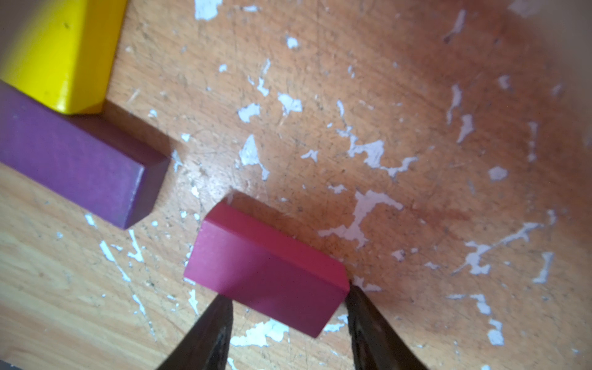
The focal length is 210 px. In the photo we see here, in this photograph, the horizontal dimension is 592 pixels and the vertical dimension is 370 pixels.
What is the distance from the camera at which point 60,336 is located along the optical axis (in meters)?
0.125

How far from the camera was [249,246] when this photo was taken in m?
0.077

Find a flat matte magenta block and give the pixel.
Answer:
[265, 265]

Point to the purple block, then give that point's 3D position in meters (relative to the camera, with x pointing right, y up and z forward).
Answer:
[73, 160], at (-0.078, 0.007, 0.074)

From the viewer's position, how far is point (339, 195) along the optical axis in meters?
0.087

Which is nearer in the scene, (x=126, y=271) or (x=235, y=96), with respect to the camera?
(x=235, y=96)

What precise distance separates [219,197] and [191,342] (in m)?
0.048

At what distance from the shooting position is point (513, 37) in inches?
2.69

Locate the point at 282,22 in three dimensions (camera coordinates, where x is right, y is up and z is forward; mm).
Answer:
(-3, 52, 72)

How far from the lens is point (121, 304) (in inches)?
4.50

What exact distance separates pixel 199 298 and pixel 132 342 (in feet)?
0.185

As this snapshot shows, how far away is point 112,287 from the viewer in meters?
0.111

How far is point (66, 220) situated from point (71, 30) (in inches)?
3.31

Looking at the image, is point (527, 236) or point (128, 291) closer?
point (527, 236)

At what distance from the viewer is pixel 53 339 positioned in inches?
4.98

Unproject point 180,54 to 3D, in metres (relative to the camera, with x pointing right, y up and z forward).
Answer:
(-0.041, 0.044, 0.077)

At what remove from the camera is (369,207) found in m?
0.087

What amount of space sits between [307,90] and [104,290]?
142 millimetres
